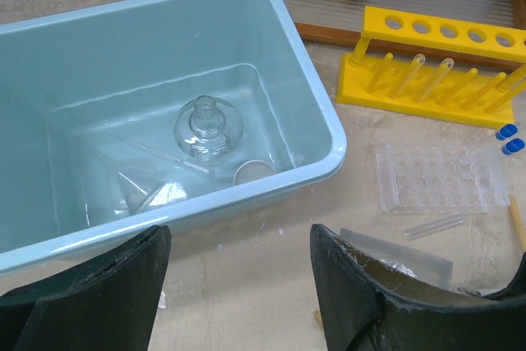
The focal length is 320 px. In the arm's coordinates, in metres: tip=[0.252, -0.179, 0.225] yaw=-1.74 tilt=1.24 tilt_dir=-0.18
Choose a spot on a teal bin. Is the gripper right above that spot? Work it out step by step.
Teal bin: at (71, 80)
Going straight down, the gripper lands at: (240, 275)
Offset right in the image ≈ -0.182 m
Offset up in the image ≈ 0.189 m
Image right, in the arm's axes = (cos(yaw), sin(yaw)) = (cos(-1.74), sin(-1.74)) = (-0.168, -0.986)
Image up, in the arm's axes = (-sin(yaw), cos(yaw)) = (0.986, -0.168)
Move = offset right × image right + offset up × image up = -0.182 × (-0.168, -0.986) + 0.189 × (0.986, -0.168) = (0.217, 0.148) m
New position = tip + move = (0.252, -0.179) + (0.217, 0.148) = (0.469, -0.031) m
Distance to move = √(0.217² + 0.148²) = 0.263 m
Lined up (within 0.02 m)? 0.263 ≥ 0.02, so no
